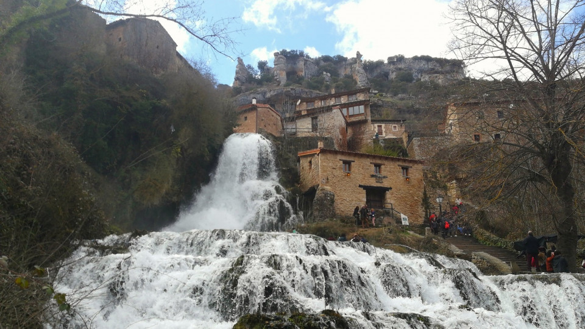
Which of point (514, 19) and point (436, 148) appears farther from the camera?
point (436, 148)

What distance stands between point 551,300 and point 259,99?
54673 mm

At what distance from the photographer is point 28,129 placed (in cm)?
1323

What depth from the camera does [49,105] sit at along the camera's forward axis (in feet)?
59.1

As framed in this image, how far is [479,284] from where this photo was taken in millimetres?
11453

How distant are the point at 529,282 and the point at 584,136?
12.3 feet

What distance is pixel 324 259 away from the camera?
10945mm

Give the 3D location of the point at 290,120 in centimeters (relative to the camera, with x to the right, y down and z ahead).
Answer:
(-20, -411, 4100)

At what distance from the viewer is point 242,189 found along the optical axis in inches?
986

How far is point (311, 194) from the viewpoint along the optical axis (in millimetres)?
25438

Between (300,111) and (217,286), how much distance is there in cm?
3345

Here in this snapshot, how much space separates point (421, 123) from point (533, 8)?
13.7 feet

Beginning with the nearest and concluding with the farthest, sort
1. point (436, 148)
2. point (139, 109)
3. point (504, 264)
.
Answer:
point (504, 264)
point (139, 109)
point (436, 148)

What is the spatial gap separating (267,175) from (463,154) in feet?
54.1

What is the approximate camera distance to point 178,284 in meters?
9.78

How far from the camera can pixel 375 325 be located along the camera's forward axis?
7.27 metres

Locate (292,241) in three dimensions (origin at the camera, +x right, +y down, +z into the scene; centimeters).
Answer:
(-1, 240, 1371)

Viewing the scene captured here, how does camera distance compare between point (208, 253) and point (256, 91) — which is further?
point (256, 91)

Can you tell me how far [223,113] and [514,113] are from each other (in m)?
19.2

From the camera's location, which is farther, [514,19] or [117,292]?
[514,19]

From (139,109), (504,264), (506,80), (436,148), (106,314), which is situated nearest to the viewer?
(106,314)

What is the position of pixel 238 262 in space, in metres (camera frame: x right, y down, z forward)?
(-1.25, 2.28, 10.21)

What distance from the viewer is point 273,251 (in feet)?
43.1
